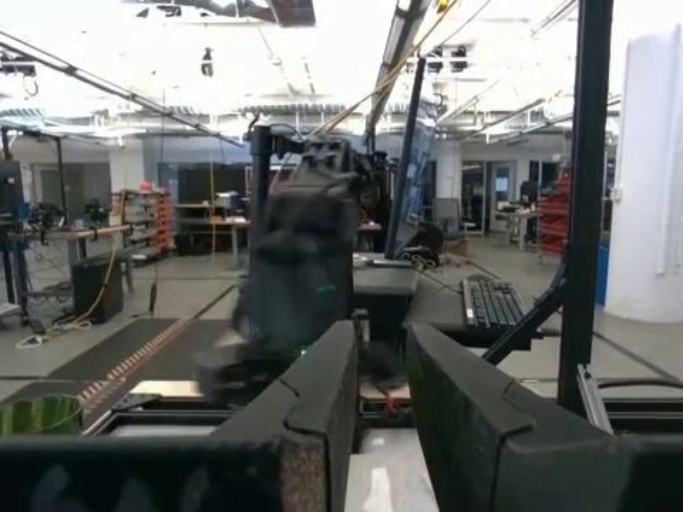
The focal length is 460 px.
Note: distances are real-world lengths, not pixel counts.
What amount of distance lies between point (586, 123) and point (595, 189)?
0.111m

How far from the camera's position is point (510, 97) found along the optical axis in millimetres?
5724

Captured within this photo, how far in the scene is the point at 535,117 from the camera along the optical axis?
581.7 centimetres

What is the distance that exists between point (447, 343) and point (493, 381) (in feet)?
0.061

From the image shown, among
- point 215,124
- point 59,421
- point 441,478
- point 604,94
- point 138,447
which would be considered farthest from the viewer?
point 215,124

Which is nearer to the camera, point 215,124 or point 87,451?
point 87,451

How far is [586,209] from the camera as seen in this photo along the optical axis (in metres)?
0.775

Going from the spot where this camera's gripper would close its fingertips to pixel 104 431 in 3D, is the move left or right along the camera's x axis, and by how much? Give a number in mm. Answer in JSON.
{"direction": "left", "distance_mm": 468}

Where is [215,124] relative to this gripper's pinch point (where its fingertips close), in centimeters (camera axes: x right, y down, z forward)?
(-162.1, -170.3, 578.9)

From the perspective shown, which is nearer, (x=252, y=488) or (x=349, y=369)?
(x=252, y=488)

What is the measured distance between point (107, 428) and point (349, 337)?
0.969m

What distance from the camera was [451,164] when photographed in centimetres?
591.8

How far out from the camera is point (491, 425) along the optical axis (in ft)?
0.199

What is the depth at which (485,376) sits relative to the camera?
0.247 ft

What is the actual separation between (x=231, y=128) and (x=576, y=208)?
569.5 centimetres

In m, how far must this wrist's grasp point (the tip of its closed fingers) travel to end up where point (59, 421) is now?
0.522

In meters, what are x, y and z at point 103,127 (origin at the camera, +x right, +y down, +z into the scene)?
(-2.996, -1.617, 5.761)

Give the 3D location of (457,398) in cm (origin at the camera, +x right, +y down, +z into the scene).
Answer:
(1.8, 2.2, 7.1)

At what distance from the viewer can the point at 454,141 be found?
587.9cm

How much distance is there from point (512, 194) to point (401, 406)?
558.5 cm

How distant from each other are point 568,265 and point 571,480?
84.5 centimetres

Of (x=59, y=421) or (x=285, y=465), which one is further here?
(x=59, y=421)

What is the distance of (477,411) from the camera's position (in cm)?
6.5

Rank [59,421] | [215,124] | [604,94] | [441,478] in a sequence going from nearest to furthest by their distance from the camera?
[441,478] < [59,421] < [604,94] < [215,124]

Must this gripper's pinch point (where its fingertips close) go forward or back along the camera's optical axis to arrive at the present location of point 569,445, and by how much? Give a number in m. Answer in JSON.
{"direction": "back", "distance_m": 0.065}

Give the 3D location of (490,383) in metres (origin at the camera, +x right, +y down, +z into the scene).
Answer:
(0.024, 0.020, 0.073)

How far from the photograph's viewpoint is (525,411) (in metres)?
0.064
